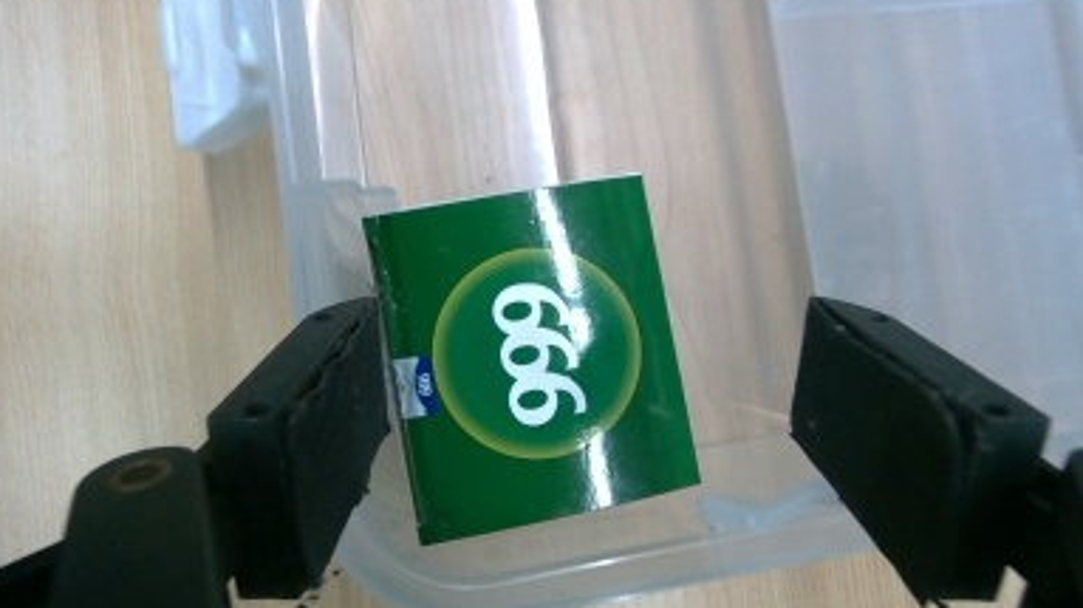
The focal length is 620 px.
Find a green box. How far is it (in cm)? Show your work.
Position in the image: (516, 275)
Endpoints: (504, 196), (561, 516)
Apparent size = √((561 - 504)² + (516 - 196)²) = 325 px
Physical size ≈ 8.4 cm
Depth = focal length · physical size / apparent size = 620 · 8.4 / 325 = 16.0 cm
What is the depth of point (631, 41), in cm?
25.3
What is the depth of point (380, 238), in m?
0.158
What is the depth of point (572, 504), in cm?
15.9
